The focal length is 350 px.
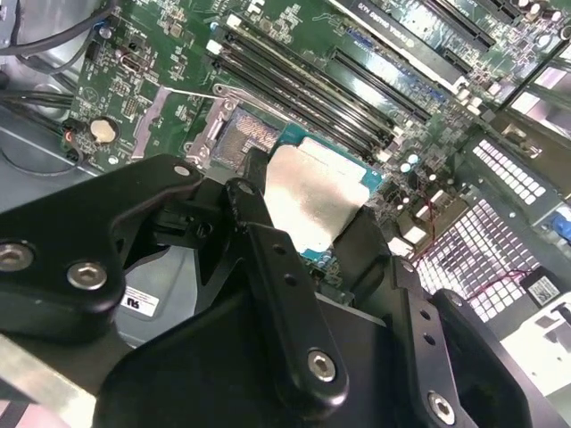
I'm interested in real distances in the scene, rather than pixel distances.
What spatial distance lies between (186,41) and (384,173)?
0.622ft

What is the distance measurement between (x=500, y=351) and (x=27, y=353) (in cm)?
10.8

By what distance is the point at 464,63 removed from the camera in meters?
0.247

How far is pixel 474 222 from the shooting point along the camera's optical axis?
0.268m

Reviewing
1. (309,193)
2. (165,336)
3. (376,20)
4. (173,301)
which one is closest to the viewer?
(165,336)

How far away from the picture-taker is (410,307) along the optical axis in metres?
0.093

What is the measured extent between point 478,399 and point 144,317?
20.5cm

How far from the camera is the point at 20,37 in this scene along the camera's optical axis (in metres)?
0.270

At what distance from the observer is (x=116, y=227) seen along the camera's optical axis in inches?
2.95

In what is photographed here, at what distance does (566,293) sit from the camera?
6.70 inches

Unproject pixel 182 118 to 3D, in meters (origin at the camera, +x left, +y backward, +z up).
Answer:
(0.082, -0.285, 0.076)

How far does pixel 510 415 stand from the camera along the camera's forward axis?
0.269ft

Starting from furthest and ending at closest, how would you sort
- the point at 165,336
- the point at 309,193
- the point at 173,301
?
the point at 173,301, the point at 309,193, the point at 165,336

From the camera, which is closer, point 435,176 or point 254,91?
point 254,91

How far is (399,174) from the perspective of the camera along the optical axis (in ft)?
1.001

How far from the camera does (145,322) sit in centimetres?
23.3

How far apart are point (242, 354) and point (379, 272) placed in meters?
0.069

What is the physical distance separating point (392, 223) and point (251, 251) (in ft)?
0.861

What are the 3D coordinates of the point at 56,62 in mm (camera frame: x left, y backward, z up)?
(183, -280, 120)

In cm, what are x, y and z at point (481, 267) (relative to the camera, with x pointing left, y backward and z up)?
(-13.5, -24.1, -3.8)

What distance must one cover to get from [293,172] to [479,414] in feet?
0.312

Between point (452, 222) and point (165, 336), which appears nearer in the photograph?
point (165, 336)

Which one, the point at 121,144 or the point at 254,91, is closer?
the point at 254,91
